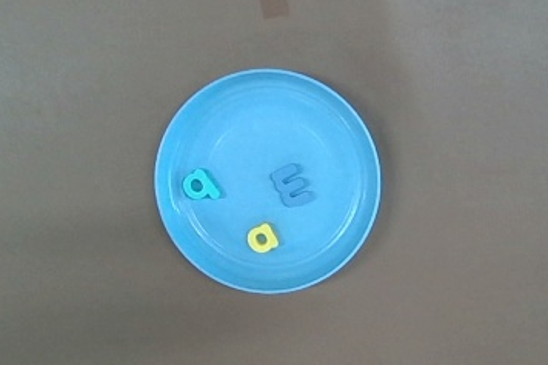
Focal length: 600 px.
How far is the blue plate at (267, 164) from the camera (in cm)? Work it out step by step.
True size ≈ 19.7 cm
Opposite edges: (156, 181), (380, 181)
Apparent size = 380 - 156 = 224 px
Depth = focal length × true size / apparent size = 600 × 19.7 / 224 = 52.8 cm
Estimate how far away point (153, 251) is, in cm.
55.6
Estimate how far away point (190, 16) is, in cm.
52.6
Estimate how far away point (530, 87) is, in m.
0.531
